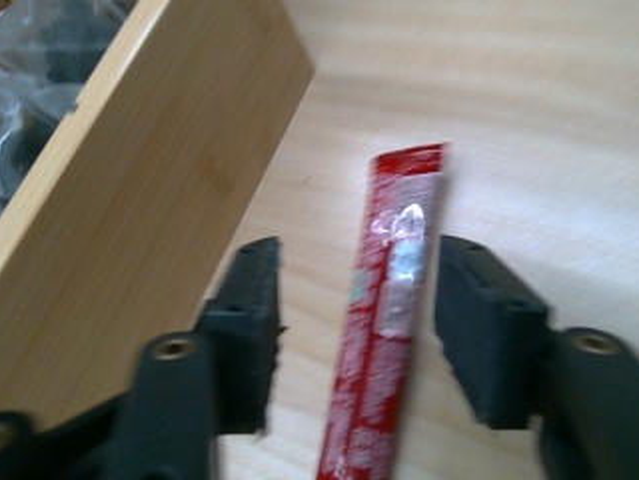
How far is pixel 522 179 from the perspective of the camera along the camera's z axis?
0.473ft

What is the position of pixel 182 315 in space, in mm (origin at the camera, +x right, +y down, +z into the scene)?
(-52, 28, 163)

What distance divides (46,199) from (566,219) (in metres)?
0.149

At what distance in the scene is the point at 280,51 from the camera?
0.562 ft

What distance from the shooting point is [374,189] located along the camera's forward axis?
15.3cm

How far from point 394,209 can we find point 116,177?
86 millimetres

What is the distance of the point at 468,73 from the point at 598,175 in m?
0.062

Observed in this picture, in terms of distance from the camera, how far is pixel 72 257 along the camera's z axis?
0.120 meters

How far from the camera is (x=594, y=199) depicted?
13.4 cm

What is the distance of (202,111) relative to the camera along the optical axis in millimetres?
146

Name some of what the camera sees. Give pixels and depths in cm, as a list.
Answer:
- red stick sachet [384, 331]: 13.0 cm
- box wall [114, 211]: 12.7 cm

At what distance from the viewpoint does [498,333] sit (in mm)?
71

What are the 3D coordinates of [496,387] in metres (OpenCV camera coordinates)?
(0.030, 0.025, 0.073)

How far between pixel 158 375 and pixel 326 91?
15.3 centimetres

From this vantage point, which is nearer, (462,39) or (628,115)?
(628,115)

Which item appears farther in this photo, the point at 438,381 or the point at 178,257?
the point at 178,257

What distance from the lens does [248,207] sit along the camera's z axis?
0.587 feet

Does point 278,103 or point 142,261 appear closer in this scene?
point 142,261
